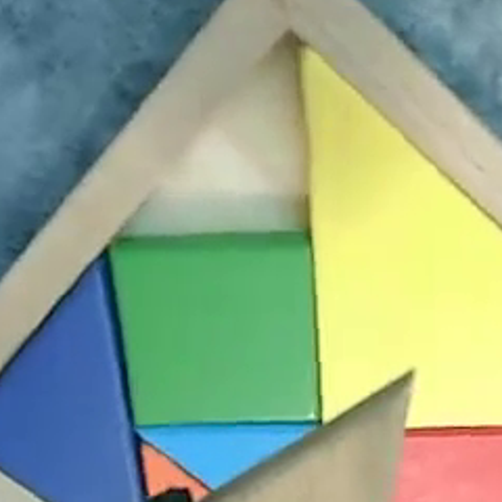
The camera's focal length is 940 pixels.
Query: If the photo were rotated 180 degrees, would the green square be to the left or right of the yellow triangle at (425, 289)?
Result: right
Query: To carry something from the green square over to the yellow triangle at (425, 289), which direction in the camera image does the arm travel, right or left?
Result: right
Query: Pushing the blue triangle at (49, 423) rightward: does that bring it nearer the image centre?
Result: yes
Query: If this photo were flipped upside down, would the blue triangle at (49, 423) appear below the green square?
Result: no
